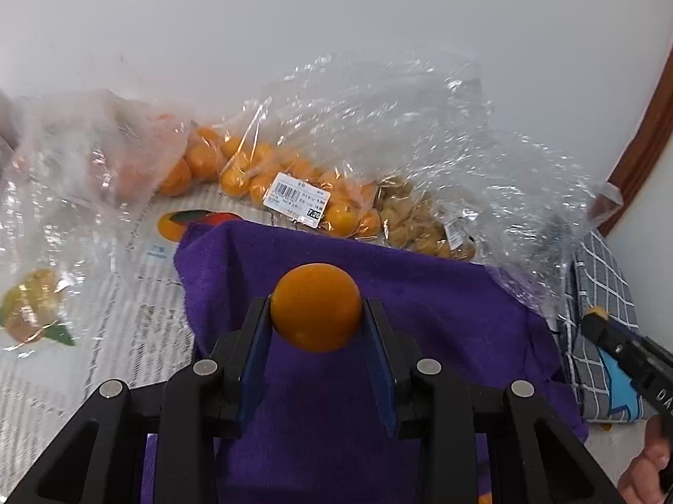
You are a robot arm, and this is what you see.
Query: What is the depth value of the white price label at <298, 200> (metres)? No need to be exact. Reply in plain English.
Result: In this image, the depth of the white price label at <298, 200> is roughly 0.31 m.
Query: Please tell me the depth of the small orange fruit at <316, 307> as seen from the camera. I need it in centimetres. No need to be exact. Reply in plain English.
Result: The camera sees the small orange fruit at <316, 307> at a depth of 10 cm.
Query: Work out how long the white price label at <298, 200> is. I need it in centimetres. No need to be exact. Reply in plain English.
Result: Measured end to end, the white price label at <298, 200> is approximately 6 cm.
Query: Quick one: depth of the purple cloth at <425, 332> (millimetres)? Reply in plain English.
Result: The distance from the camera to the purple cloth at <425, 332> is 257 mm.
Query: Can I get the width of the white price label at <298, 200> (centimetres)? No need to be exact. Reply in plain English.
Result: The estimated width of the white price label at <298, 200> is 4 cm.
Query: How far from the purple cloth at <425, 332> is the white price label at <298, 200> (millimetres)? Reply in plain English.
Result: distance from the white price label at <298, 200> to the purple cloth at <425, 332> is roughly 170 mm
